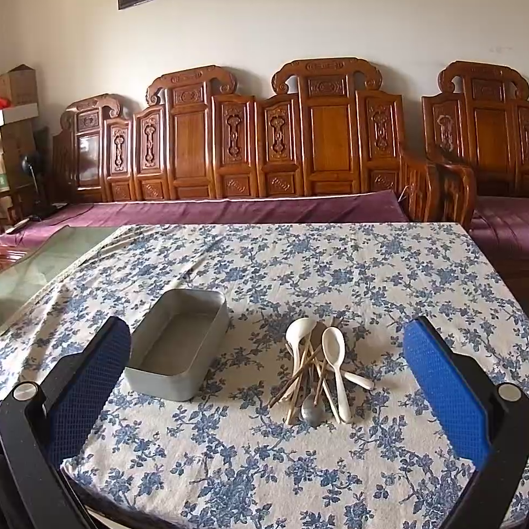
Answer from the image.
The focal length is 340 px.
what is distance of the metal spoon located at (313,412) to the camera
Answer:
~14.9 inches
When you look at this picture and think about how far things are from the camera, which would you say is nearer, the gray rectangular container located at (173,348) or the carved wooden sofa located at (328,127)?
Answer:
the gray rectangular container
